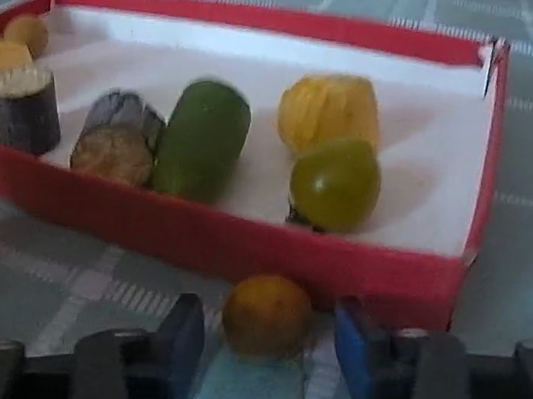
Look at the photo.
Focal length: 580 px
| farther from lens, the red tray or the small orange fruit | the red tray |
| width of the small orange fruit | 0.03 m |
